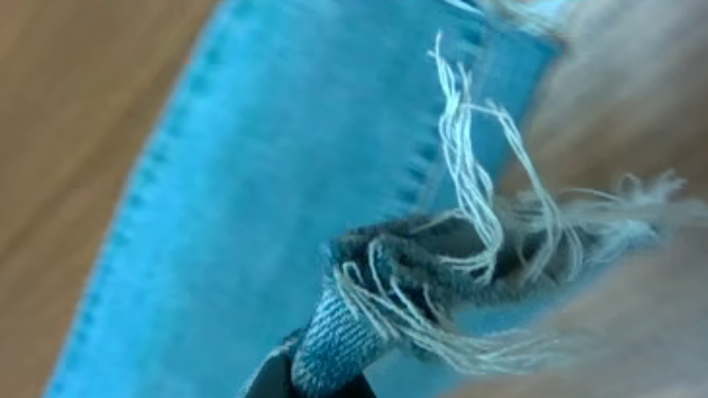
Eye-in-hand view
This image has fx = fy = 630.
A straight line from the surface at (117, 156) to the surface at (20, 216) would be 9.6 centimetres long.
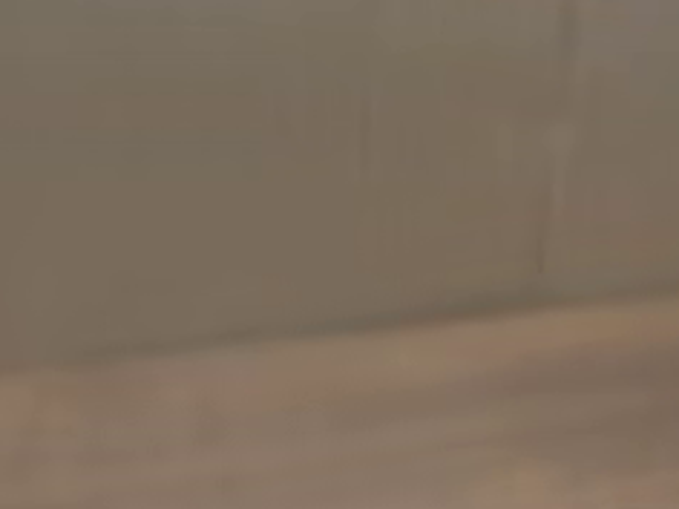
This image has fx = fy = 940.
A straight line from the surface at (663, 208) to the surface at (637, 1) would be 15.8 centimetres long.
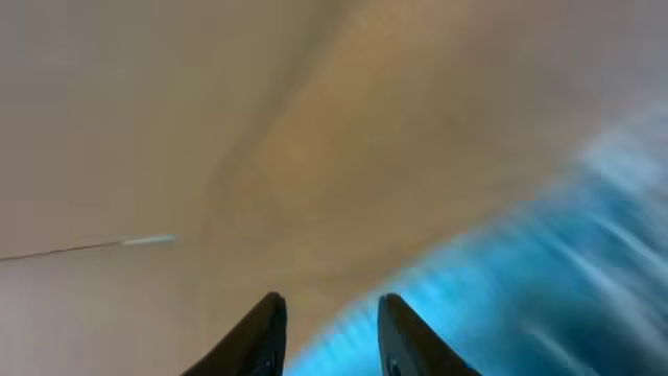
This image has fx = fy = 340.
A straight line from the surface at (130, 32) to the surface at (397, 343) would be 24.3 centimetres long.
